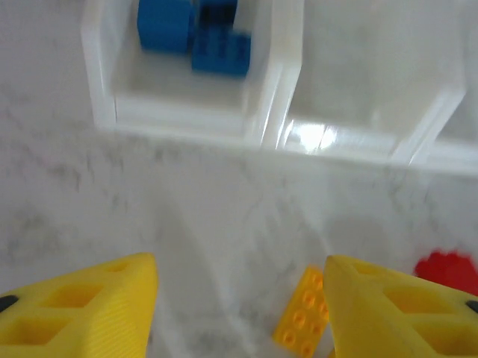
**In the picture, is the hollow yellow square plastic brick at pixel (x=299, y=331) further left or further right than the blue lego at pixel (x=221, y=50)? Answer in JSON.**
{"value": "right"}

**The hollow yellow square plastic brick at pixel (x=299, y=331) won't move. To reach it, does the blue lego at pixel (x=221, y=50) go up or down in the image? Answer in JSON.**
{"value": "down"}

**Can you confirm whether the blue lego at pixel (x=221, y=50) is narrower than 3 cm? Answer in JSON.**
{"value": false}

